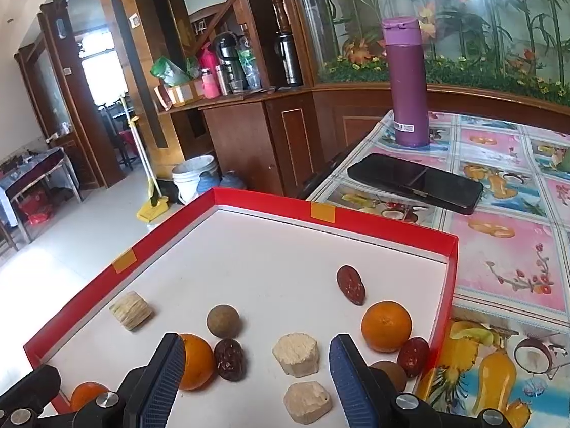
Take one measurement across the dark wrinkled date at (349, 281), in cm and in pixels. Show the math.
Actual span ≈ 3.1 cm
Endpoints: (343, 266), (359, 305)
Apparent span = √((359 - 343)² + (305 - 266)²) = 42 px
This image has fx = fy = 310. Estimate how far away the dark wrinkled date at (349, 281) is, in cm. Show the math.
Depth = focal length · actual span / apparent span = 310 · 3.1 / 42 = 22.9 cm
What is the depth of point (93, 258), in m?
2.034
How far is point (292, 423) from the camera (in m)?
0.156
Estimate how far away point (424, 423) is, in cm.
6.3
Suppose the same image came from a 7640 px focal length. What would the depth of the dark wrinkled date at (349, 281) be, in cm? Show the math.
Depth = focal length · actual span / apparent span = 7640 · 3.1 / 42 = 563.9 cm
